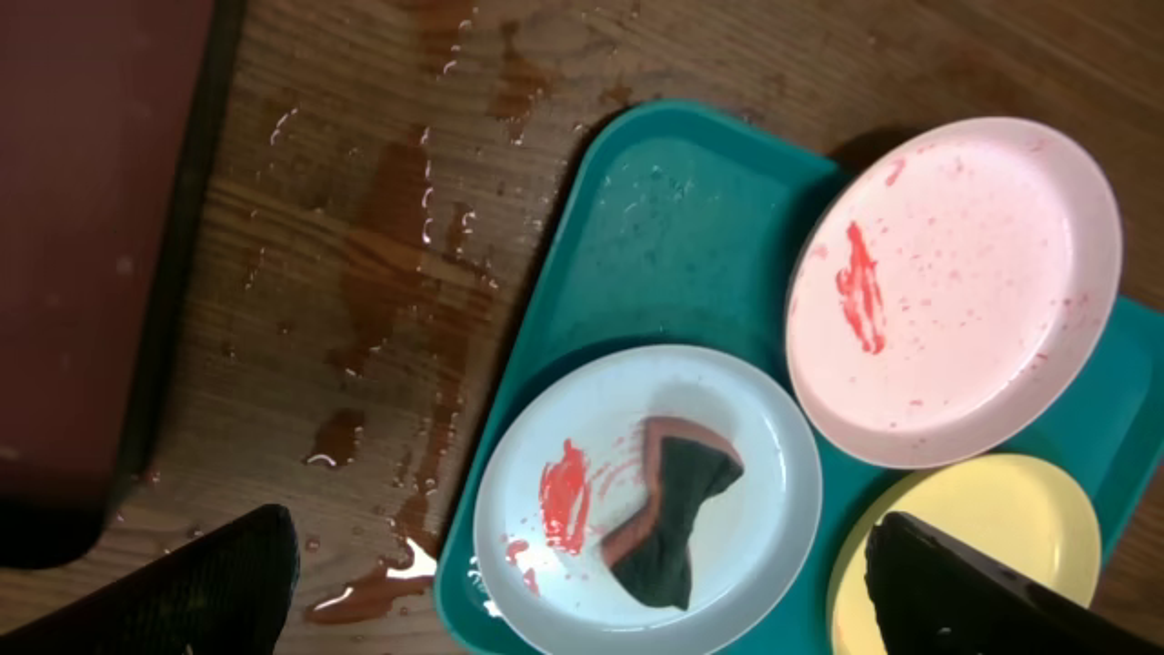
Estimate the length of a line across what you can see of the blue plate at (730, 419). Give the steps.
True span ~ 18.5 cm
Edge pixels: (477, 499), (821, 499)
Span in pixels = 821 - 477 = 344 px
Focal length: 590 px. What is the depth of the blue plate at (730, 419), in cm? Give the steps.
Distance from the camera = focal length * true span / span in pixels = 590 * 18.5 / 344 = 31.7 cm
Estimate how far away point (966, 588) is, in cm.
7.2
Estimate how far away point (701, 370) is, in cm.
31.0
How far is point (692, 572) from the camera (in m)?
0.311
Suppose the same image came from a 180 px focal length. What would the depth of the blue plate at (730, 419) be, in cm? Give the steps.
Distance from the camera = focal length * true span / span in pixels = 180 * 18.5 / 344 = 9.7 cm
